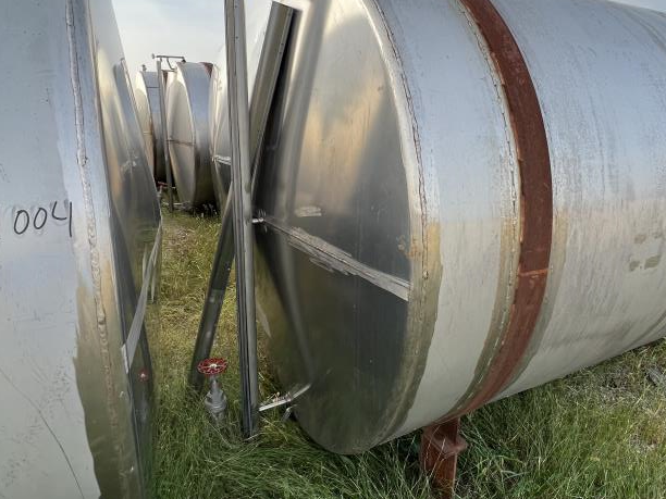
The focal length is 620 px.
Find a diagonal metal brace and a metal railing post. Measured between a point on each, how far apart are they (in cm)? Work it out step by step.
Diagonal metal brace: at (258, 131), depth ~ 290.3 cm
Metal railing post: at (241, 164), depth ~ 276.6 cm
Offset in the image plane ~ 18.1 cm
Depth offset = 290.3 - 276.6 = 13.7 cm
Total distance = sqrt(offset in the image plane**2 + depth offset**2) = sqrt(18.1**2 + 13.7**2) = 22.7 cm
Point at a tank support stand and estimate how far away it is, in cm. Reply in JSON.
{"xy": [442, 454], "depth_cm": 289.9}
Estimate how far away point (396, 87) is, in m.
2.082
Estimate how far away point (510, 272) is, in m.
2.267
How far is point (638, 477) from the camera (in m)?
3.213
